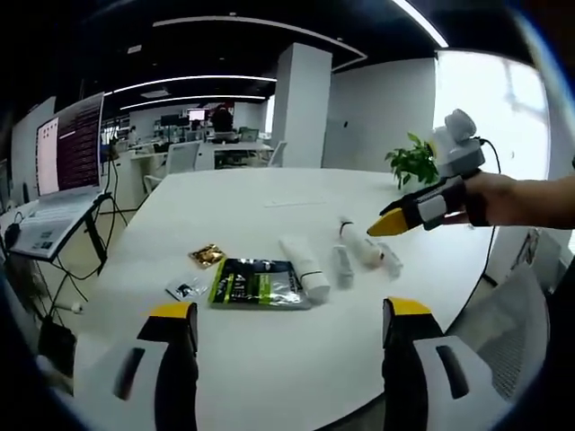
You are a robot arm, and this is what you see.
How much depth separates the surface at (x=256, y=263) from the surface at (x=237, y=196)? 32.6cm.
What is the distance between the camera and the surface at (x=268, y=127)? Close to 563.0cm.
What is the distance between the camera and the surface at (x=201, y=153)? Estimated at 209.8cm.
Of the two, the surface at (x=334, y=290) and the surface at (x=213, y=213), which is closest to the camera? The surface at (x=334, y=290), it seems.
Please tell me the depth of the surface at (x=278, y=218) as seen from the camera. Approximately 54.6cm.
